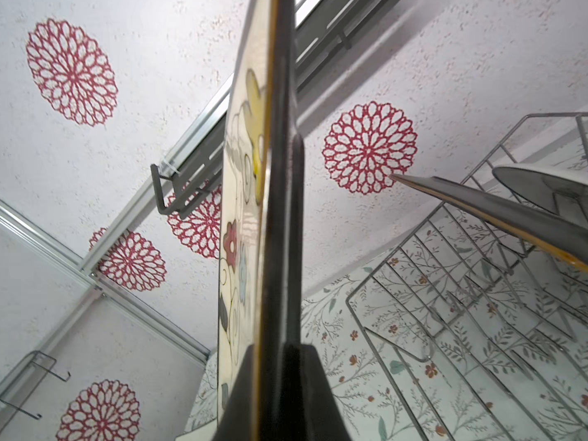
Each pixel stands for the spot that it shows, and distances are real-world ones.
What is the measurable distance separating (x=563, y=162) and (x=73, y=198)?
939 millimetres

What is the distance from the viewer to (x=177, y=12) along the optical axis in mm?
415

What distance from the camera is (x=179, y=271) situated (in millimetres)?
728

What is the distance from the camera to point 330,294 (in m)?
0.612

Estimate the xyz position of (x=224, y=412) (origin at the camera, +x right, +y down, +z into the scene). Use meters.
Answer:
(-0.017, 0.042, 0.067)

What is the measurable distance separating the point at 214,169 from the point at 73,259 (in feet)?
1.807

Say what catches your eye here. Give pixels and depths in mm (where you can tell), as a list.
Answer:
- black square plate (531, 227): 169 mm
- silver wire dish rack (489, 326)

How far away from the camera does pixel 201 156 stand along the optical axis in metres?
0.500

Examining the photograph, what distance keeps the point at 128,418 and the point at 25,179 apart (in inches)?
23.04

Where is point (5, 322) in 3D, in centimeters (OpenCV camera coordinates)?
(-62.5, 20.5, 58.2)

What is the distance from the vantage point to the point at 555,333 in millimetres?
310

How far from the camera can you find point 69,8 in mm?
420

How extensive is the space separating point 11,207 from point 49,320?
0.282 meters

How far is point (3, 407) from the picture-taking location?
20.19 inches

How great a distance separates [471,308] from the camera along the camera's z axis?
38.8cm

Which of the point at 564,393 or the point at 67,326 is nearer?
the point at 564,393

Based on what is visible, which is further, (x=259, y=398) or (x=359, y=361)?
(x=359, y=361)

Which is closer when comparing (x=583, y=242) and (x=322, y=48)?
(x=583, y=242)
